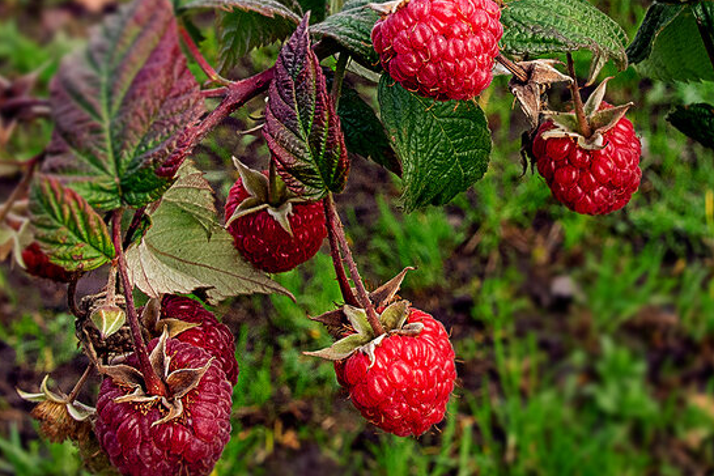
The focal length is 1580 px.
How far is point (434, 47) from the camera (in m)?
0.238
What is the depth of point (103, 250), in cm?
23.8
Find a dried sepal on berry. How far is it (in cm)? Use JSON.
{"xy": [168, 377], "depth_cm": 25.0}
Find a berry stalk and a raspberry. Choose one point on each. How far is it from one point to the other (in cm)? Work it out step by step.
Berry stalk: at (132, 314), depth ≈ 24.1 cm
Raspberry: at (166, 423), depth ≈ 25.0 cm
Gap in the image plane ≈ 1.9 cm
Depth gap = 25.0 − 24.1 = 0.9 cm
Total distance = √(gap in the image plane² + depth gap²) = √(1.9² + 0.9²) = 2.1 cm
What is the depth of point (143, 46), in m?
0.239
